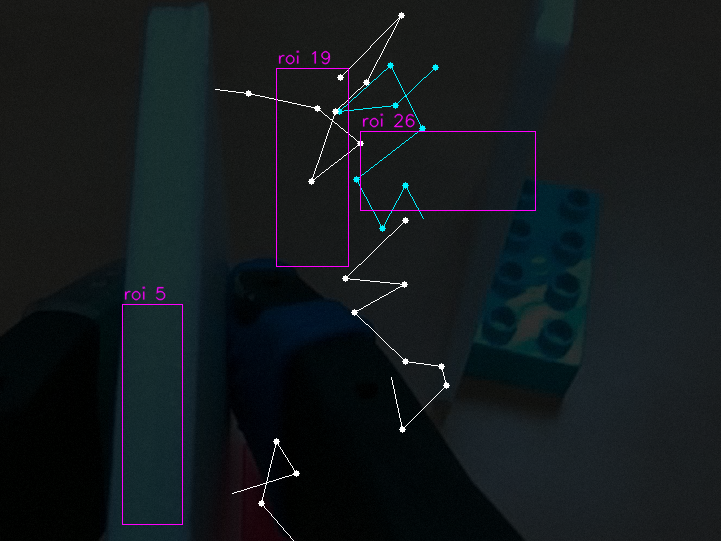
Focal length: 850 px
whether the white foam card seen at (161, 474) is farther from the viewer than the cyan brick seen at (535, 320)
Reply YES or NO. NO.
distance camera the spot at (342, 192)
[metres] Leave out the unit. 0.311
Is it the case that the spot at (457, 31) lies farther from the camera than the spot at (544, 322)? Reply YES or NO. YES.
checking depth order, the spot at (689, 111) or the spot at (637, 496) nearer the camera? spot at (637, 496)
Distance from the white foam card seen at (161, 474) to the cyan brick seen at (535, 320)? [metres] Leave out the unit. 0.189
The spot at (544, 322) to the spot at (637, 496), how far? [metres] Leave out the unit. 0.056
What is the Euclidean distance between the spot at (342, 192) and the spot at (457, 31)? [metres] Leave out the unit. 0.096
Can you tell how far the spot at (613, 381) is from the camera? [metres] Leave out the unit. 0.269
